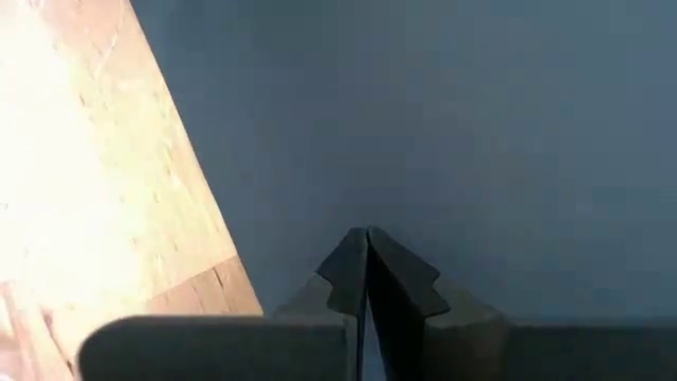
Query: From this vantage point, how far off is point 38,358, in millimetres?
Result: Approx. 113 millimetres.
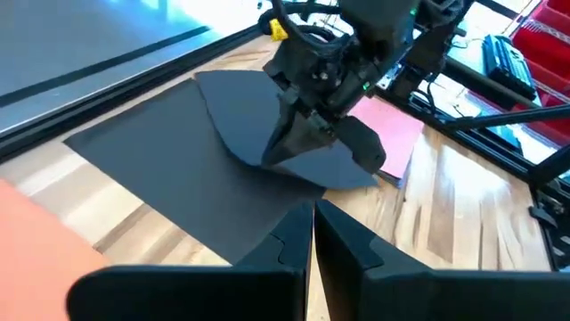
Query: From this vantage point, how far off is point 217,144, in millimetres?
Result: Approx. 427 millimetres.
